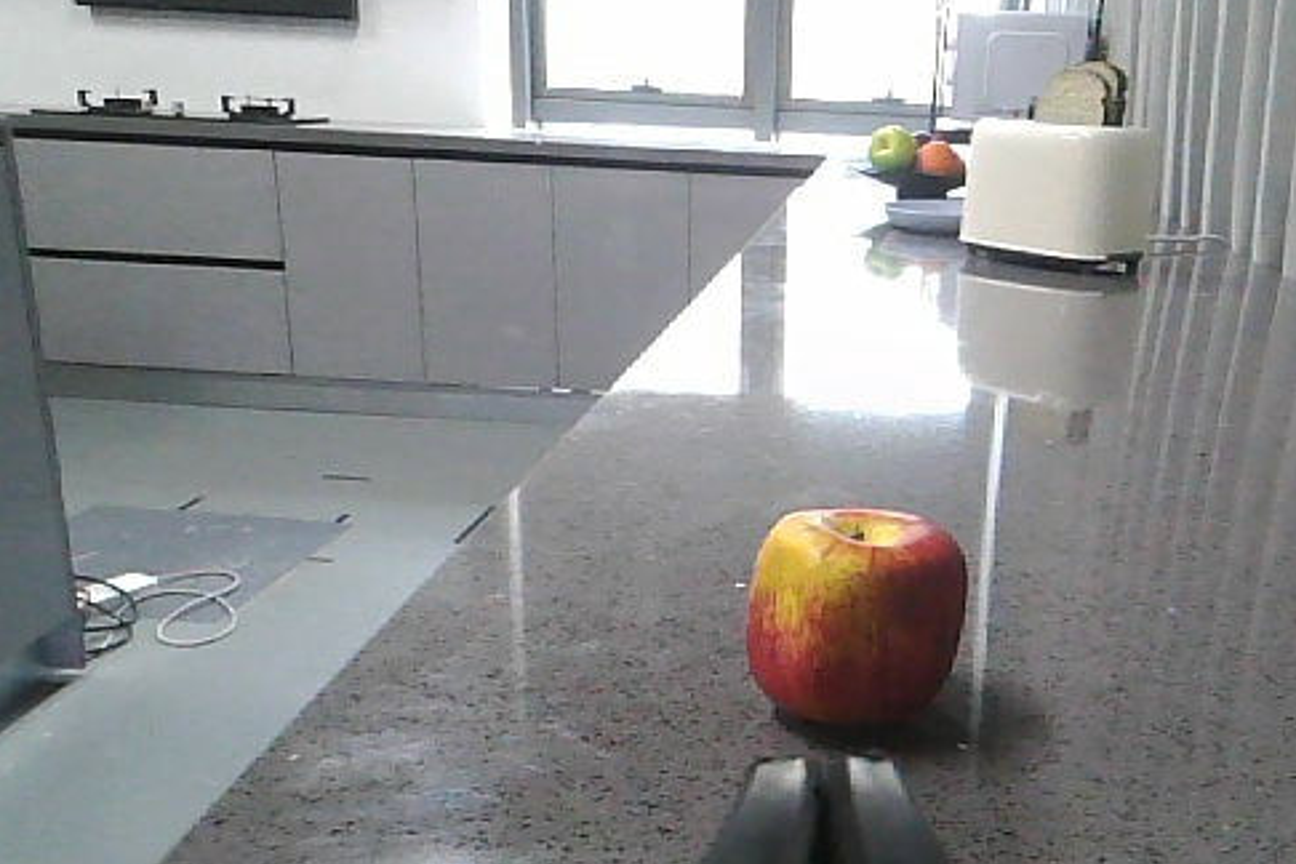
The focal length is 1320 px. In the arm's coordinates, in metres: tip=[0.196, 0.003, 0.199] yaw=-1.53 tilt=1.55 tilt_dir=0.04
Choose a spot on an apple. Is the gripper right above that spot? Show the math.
Apple: at (857, 617)
Going straight down, the gripper lands: below the picture
Offset right in the picture ≈ 0.015 m
Offset up in the picture ≈ 0.269 m
Picture right, in the arm's axes = (cos(yaw), sin(yaw)) = (cos(-1.53), sin(-1.53)) = (0.041, -0.999)
Picture up, in the arm's axes = (-sin(yaw), cos(yaw)) = (0.999, 0.041)
Move = offset right * picture right + offset up * picture up = 0.015 * (0.041, -0.999) + 0.269 * (0.999, 0.041) = (0.269, -0.004) m
New position = tip + move = (0.196, 0.003) + (0.269, -0.004) = (0.465, -0.001) m
Length of the move = sqrt(0.269^2 + (-0.004)^2) = 0.269 m
Lined up (within 0.02 m)? 0.269 >= 0.02, so no
